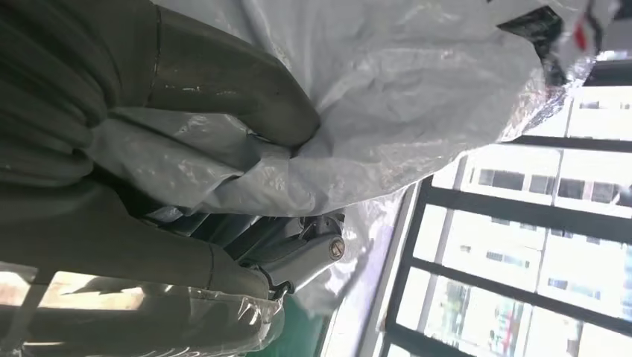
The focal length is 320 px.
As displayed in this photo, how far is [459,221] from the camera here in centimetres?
237.0

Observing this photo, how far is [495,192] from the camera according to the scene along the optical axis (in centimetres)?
229.8

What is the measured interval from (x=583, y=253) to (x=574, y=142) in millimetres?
735

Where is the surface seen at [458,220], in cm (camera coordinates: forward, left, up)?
(237.7, -106.8, -28.2)

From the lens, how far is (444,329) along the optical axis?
7.197 feet

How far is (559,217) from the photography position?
6.667 feet

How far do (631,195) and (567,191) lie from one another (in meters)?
0.294

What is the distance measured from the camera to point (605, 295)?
179.5 cm

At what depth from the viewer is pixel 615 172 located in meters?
1.953

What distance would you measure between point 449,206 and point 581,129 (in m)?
0.978

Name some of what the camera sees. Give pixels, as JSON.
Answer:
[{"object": "white package film", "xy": [388, 111]}]

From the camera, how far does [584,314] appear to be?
1.819m

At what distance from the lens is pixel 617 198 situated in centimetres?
190.9

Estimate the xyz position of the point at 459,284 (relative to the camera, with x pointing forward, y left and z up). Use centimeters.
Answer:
(223.7, -101.2, -71.5)

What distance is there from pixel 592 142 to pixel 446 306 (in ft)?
4.728
